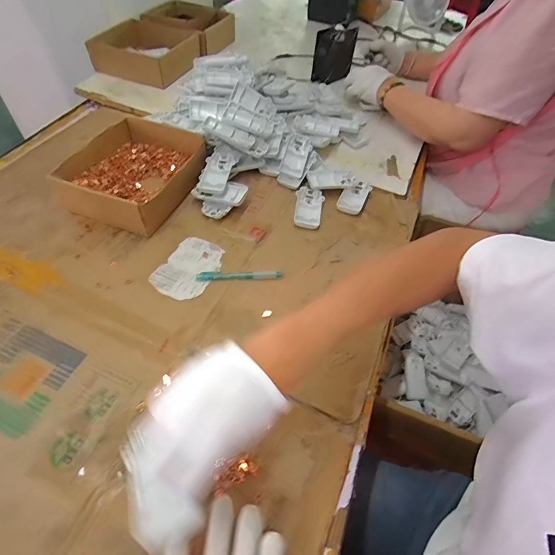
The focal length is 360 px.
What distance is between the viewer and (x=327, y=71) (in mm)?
881

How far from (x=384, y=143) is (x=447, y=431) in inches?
22.22

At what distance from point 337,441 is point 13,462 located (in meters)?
0.353

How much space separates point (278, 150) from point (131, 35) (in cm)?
58.2

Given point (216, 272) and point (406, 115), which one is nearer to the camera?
point (216, 272)

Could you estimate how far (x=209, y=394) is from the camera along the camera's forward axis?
26.3 centimetres

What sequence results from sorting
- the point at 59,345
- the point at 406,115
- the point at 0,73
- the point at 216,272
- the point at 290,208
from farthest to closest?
the point at 0,73
the point at 406,115
the point at 290,208
the point at 216,272
the point at 59,345

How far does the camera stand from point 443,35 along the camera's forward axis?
1.134 meters

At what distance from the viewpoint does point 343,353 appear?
1.602ft

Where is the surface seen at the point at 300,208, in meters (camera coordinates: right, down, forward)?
(0.040, -0.122, 0.633)

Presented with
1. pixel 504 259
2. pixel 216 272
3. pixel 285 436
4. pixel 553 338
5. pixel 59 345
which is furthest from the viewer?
pixel 216 272

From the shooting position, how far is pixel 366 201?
2.205ft

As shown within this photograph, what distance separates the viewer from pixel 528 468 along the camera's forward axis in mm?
278

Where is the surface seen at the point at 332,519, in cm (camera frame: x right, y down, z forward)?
(5.8, 25.6, 37.9)

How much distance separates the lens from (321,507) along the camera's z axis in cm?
38.2

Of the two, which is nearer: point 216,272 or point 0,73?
point 216,272

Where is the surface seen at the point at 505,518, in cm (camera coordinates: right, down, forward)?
(18.3, 19.4, 28.7)

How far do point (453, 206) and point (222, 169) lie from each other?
0.520 meters

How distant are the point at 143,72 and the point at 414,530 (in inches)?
40.35

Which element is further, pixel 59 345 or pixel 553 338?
pixel 59 345

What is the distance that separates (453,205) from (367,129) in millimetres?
256

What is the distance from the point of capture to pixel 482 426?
2.314 ft

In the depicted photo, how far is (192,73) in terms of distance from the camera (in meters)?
0.791
